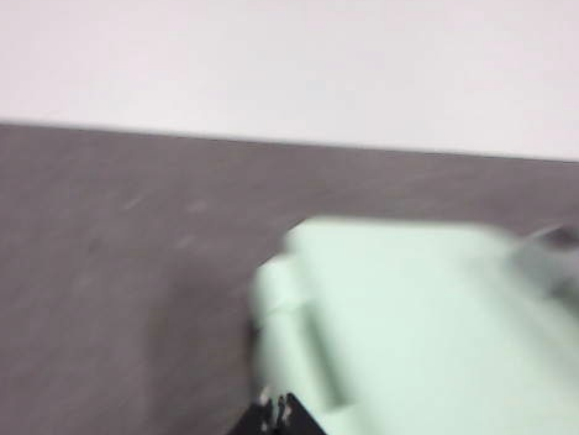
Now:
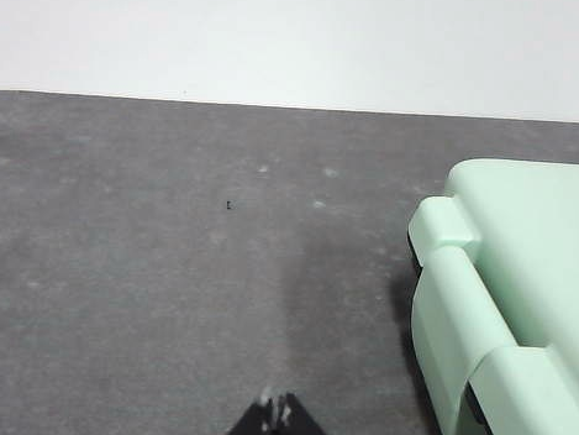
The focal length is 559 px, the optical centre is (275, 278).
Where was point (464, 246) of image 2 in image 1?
[296, 310]
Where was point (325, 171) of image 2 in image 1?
[192, 205]
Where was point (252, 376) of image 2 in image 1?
[115, 428]
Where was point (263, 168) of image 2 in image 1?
[131, 203]
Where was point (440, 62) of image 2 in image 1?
[300, 96]
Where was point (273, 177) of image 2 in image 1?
[141, 213]
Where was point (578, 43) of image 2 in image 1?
[419, 85]
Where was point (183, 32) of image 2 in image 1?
[47, 57]
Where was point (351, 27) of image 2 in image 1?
[217, 61]
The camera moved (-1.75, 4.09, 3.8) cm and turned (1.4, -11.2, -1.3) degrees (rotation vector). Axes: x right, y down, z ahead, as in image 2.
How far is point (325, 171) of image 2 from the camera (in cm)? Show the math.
Same point in image 1: (192, 205)
Lens distortion: small
With the camera's turn undone = (192, 205) rotated by (-1.4, 11.2, 1.3) degrees = (303, 219)
Parallax in y = 219 - 171 = 48 px
Pixels from centre = 219 - 278 = -59 px
Depth = (focal length * move down - pixels from centre * move ahead) / parallax = (559 * 4.09 - (-59) * 3.8) / 48 = (2286.31 - (-224.2)) / 48 = 2510.51 / 48 = 52.3 cm
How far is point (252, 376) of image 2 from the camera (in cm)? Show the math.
Same point in image 1: (115, 428)
Lens distortion: small
With the camera's turn undone = (115, 428) rotated by (-1.4, 11.2, 1.3) degrees = (224, 435)
Parallax in y = 435 - 376 = 59 px
Pixels from centre = 435 - 278 = 157 px
Depth = (focal length * move down - pixels from centre * move ahead) / parallax = (559 * 4.09 - 157 * 3.8) / 59 = (2286.31 - 596.6) / 59 = 1689.71 / 59 = 28.6 cm
